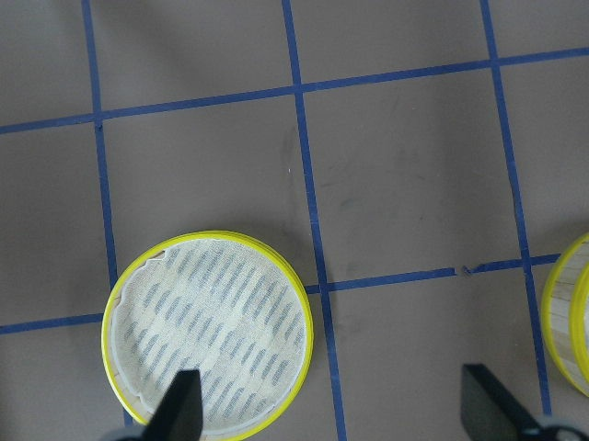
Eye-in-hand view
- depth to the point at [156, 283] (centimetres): 47.1
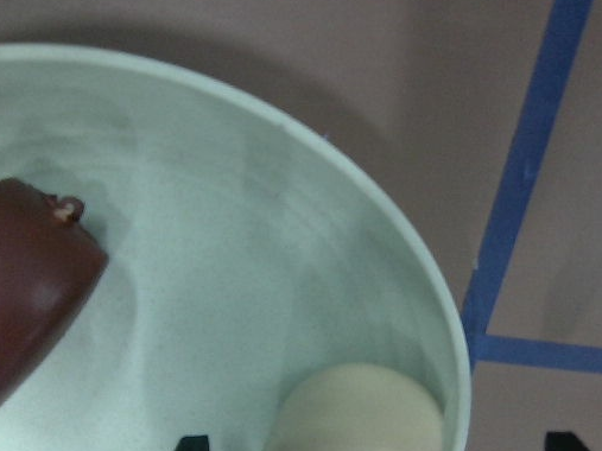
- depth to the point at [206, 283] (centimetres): 15.6
